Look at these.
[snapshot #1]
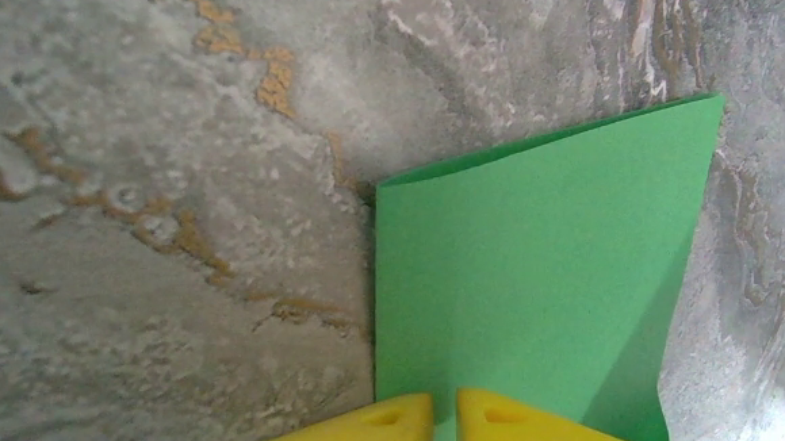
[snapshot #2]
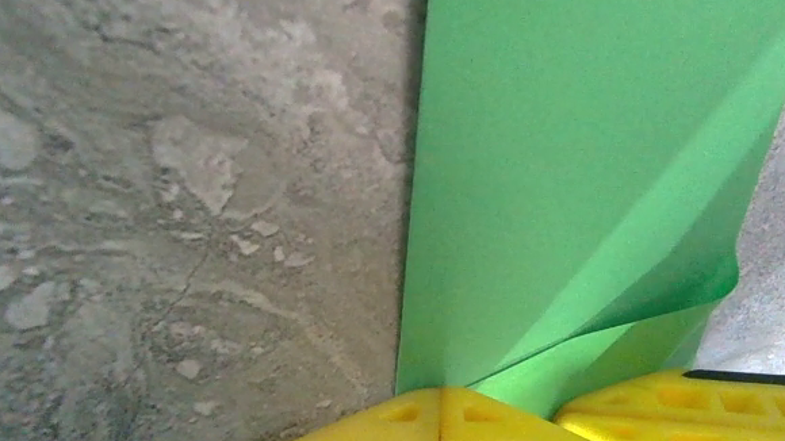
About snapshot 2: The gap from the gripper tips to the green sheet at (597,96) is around 6.1 cm.
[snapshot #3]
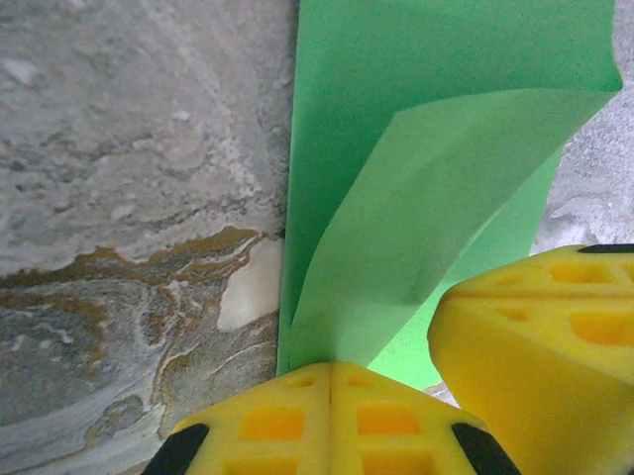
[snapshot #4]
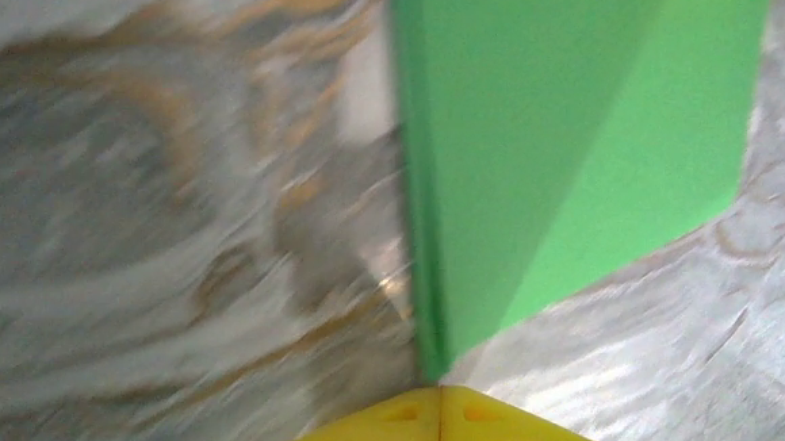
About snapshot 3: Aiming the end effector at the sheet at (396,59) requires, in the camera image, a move up.
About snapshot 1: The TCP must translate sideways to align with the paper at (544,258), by 2.0 cm to the right.
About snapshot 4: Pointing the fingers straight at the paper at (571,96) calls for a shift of 2.3 cm to the right and 5.1 cm up.
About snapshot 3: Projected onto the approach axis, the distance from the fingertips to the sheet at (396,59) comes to 0.9 cm.
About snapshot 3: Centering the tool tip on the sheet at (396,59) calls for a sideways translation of 1.2 cm to the right.
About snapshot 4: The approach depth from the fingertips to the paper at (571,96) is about 2.2 cm.
